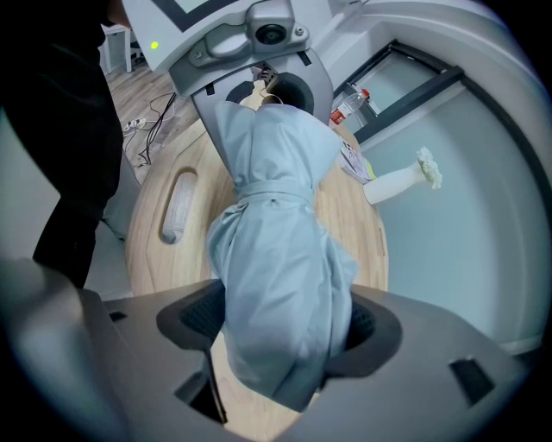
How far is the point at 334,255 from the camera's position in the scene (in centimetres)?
6.5

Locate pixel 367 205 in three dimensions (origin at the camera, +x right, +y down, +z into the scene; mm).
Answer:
(366, -50, 464)

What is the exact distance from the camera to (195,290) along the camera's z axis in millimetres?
61

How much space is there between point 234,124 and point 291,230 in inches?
3.27

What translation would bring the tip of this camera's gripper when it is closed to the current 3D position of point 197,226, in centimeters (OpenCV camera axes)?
(-10.8, -4.0, 6.4)

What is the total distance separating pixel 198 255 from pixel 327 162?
19.0cm

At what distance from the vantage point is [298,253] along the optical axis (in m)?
0.061

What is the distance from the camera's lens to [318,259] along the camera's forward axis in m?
0.062

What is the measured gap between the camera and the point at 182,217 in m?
0.166

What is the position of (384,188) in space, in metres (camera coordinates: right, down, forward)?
(0.404, -0.109, 0.405)

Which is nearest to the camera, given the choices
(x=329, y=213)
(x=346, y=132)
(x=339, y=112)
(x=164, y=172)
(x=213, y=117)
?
(x=213, y=117)

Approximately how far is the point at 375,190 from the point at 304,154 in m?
0.510

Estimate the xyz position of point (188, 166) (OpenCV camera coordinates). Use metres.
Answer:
(-0.146, -0.084, 0.180)

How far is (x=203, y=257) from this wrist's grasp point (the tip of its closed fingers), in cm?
11.3

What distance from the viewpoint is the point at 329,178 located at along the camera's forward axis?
36.3cm

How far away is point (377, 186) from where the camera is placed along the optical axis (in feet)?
1.400

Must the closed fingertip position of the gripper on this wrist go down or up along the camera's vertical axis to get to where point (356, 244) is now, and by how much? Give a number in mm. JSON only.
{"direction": "down", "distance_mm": 29}

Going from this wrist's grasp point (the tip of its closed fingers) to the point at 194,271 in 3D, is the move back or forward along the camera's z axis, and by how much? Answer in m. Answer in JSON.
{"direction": "forward", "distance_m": 0.046}

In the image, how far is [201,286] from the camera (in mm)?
68

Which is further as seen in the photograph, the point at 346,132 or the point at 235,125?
the point at 346,132

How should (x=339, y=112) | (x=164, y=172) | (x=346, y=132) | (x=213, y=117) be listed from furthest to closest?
(x=346, y=132), (x=339, y=112), (x=164, y=172), (x=213, y=117)

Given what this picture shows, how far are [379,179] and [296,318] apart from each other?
576 millimetres

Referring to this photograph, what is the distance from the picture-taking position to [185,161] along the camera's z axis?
17.9 centimetres

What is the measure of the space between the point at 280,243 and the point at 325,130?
91mm

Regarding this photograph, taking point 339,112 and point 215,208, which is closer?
point 215,208

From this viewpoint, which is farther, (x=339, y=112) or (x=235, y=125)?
(x=339, y=112)

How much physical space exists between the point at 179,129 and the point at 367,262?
1553mm
